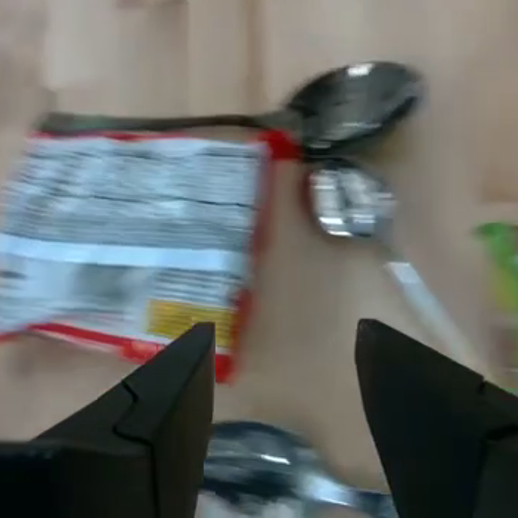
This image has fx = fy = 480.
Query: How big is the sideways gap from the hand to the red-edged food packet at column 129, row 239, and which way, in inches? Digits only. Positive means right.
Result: -2.3
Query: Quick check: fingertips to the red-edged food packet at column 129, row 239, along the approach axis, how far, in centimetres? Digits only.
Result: 9.2
